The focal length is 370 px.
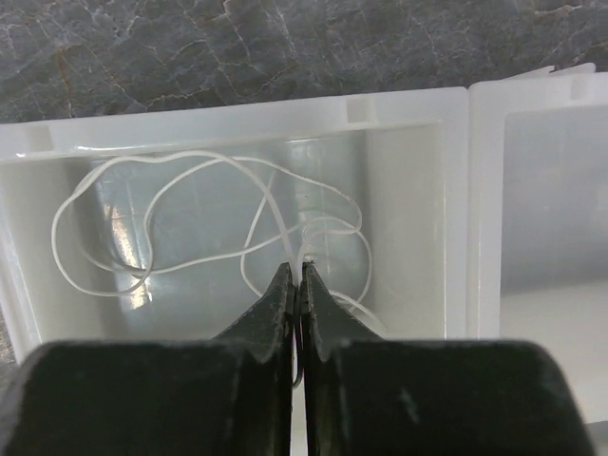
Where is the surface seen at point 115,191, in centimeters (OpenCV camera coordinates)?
(-9.0, -1.8, 17.7)

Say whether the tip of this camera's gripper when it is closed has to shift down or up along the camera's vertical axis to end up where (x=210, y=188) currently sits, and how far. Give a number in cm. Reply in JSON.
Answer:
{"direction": "up", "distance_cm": 3.8}

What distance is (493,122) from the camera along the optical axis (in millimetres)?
113

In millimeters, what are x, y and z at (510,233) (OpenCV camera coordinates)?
(118, 3, 209)

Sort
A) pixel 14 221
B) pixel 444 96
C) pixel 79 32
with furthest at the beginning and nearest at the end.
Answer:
1. pixel 79 32
2. pixel 14 221
3. pixel 444 96

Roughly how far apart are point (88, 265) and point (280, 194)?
0.319ft

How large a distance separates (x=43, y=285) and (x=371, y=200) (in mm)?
151

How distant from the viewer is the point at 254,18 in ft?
0.562

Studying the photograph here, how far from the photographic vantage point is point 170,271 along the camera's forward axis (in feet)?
0.620

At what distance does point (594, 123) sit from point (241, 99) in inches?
7.47

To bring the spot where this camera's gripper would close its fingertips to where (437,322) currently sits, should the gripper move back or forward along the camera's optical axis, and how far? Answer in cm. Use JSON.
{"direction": "back", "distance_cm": 1.8}

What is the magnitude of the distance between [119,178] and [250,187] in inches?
2.44

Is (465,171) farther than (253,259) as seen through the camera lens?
No

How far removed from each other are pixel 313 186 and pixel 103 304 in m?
0.121

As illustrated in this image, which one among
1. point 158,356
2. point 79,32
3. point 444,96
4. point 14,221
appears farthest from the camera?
point 79,32

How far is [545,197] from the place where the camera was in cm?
20.7

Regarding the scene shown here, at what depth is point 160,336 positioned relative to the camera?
0.644 feet

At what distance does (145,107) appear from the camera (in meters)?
0.174

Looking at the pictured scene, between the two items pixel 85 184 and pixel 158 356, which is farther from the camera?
pixel 85 184

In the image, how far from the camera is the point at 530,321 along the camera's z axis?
0.223 meters

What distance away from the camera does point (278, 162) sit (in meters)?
0.184

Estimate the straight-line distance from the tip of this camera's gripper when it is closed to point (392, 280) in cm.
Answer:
5.4

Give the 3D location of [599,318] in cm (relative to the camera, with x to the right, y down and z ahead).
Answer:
(18.5, 5.6, 22.8)

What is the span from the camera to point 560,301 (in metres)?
0.222

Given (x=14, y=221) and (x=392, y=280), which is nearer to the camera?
(x=14, y=221)

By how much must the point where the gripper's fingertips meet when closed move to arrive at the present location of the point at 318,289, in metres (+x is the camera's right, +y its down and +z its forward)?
(0.007, 0.001, -0.034)
